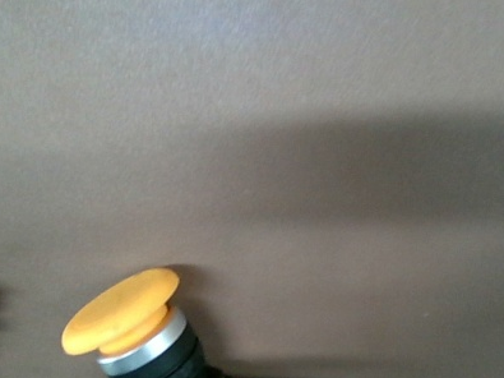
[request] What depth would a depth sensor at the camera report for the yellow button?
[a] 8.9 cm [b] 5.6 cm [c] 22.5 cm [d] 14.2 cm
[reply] [d] 14.2 cm
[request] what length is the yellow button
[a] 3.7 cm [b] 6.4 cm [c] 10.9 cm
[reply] [a] 3.7 cm
